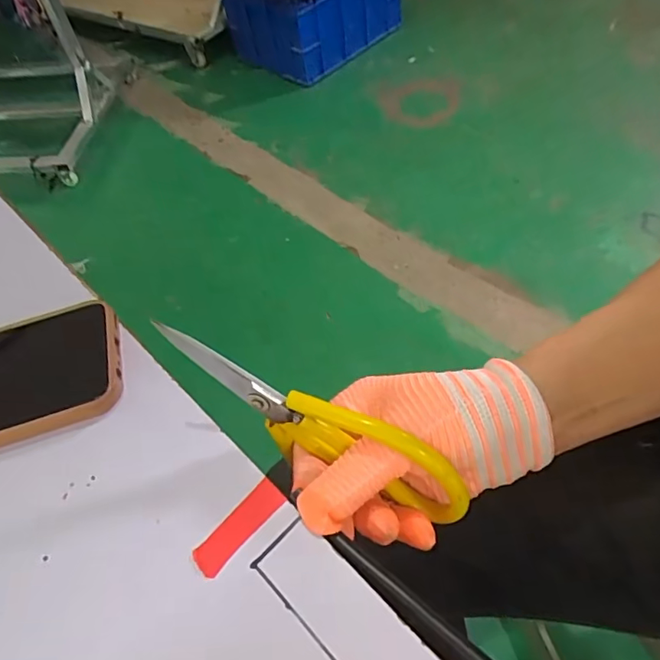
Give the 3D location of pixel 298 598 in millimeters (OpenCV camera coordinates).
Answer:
(-13, 114, 224)

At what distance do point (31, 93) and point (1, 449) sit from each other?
183.2 centimetres

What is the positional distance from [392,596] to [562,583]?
171 mm

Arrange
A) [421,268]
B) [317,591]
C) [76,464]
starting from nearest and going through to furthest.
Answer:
1. [317,591]
2. [76,464]
3. [421,268]

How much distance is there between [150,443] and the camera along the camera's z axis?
0.273 meters

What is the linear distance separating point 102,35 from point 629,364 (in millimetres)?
1984

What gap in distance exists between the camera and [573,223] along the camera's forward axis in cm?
137.4

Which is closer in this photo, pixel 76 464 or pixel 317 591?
pixel 317 591

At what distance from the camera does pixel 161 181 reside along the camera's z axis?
5.017ft

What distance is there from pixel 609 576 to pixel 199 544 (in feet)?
0.834

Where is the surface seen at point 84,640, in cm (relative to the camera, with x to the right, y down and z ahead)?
(-10.4, 13.2, 22.3)

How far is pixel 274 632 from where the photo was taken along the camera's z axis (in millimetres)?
218

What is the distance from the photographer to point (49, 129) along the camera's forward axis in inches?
57.32

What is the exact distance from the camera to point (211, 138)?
1.576 metres

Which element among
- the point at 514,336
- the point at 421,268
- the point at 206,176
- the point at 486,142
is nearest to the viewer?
the point at 514,336

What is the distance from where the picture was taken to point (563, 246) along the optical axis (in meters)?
1.319

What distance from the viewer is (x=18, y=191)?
1.405 meters

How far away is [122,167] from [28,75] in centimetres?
50.0

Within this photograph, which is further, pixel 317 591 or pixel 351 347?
pixel 351 347

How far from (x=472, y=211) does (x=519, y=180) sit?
8.85 inches

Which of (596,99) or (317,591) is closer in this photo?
(317,591)

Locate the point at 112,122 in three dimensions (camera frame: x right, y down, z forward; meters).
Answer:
(-0.630, -0.604, 1.525)

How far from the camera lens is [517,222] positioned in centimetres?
138.3
